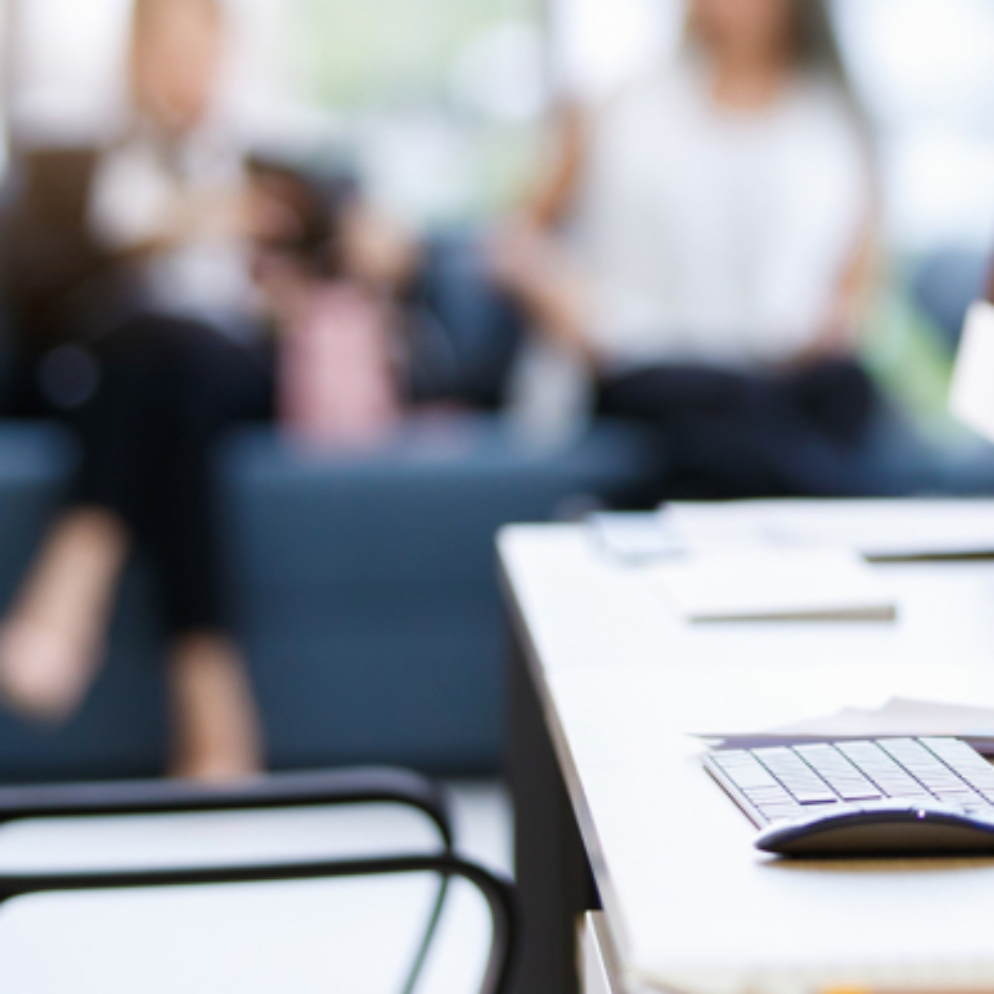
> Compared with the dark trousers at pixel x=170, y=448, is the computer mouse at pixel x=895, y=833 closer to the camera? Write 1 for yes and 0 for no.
1
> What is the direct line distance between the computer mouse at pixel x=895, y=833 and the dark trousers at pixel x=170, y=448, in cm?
Approximately 245.8cm.
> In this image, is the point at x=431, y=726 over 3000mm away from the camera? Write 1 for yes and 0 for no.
1
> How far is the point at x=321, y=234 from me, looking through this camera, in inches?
About 160.5in.
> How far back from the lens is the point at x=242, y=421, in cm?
Depth: 382.9cm.
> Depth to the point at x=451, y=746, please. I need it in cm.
Its depth is about 361.9cm.
